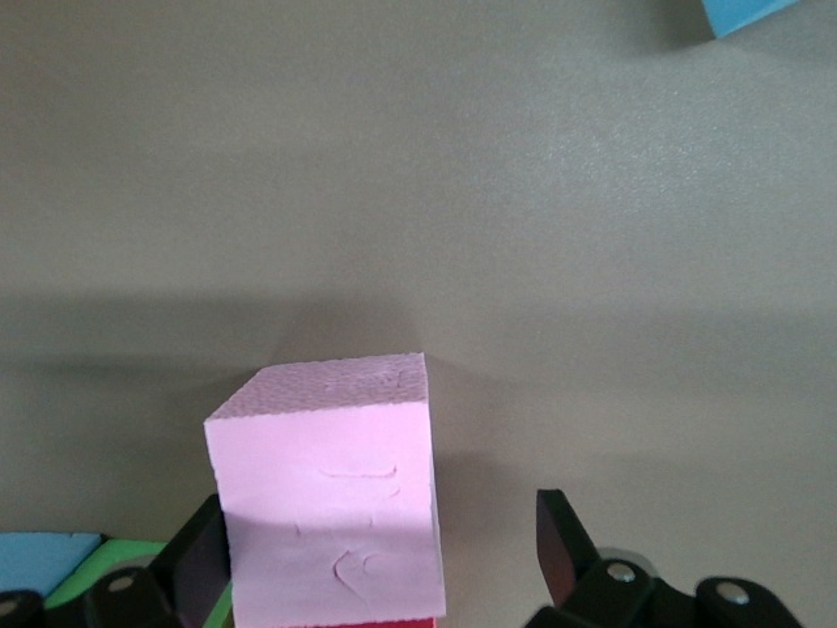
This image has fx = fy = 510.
Would the claim 'the pink block near x=321, y=452 sits to the left of the blue block near x=35, y=559 from the camera's view' be a mistake?
Options: yes | no
Answer: yes
If the blue block near x=35, y=559 must end up exactly halfway across the photo, which way does it travel, right or left?
Options: left | right
Answer: right
